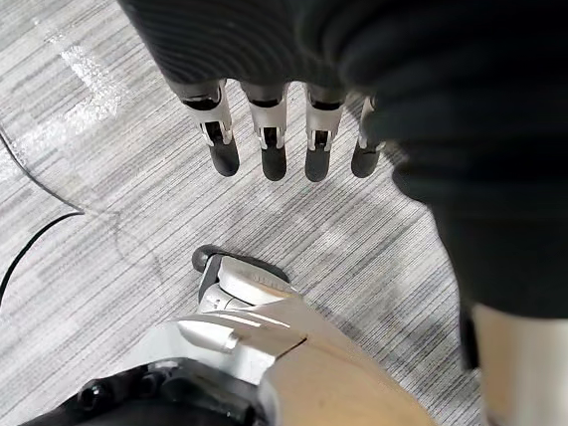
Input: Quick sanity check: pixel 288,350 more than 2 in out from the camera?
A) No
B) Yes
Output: B)
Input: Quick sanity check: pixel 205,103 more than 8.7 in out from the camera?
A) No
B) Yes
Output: A)
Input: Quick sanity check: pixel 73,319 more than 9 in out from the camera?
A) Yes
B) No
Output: A)
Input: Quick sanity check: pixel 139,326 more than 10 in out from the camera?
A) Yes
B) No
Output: A)
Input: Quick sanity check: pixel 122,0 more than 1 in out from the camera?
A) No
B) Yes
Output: B)
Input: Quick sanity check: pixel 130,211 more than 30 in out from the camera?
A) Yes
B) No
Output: B)
